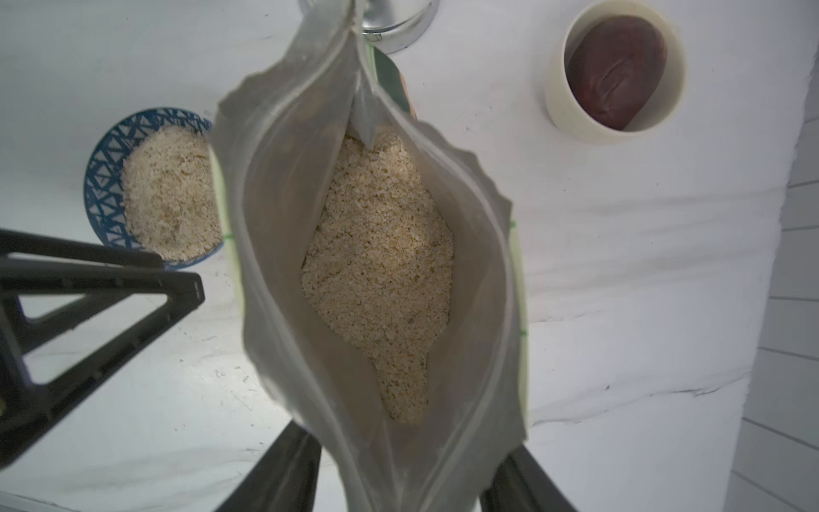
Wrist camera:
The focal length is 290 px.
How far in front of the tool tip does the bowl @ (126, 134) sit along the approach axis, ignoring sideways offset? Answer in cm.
17.0 centimeters
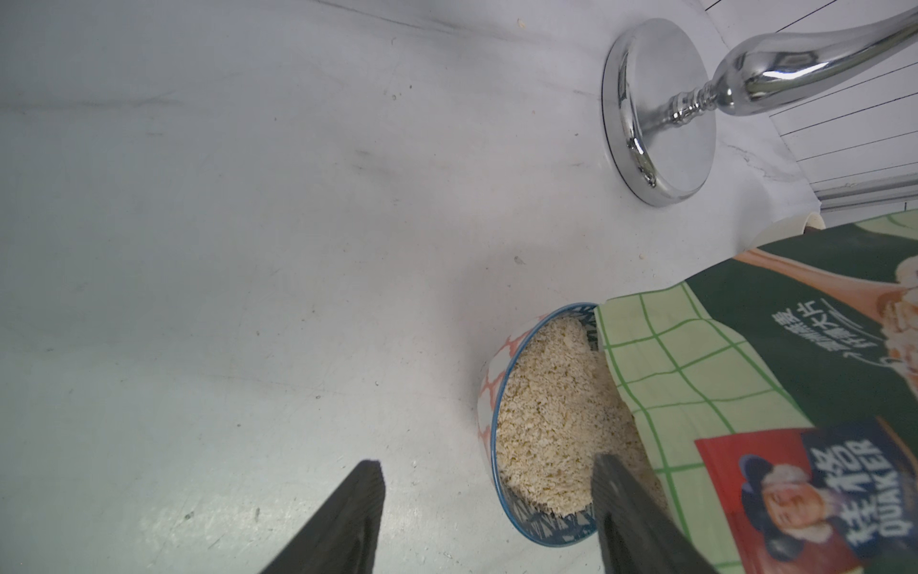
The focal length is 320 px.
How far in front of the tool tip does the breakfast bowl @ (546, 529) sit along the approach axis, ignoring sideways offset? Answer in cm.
3.3 centimeters
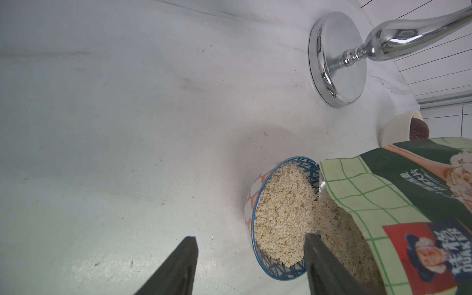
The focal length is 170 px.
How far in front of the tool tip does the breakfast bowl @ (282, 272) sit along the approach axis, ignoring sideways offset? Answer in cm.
3.5 centimeters
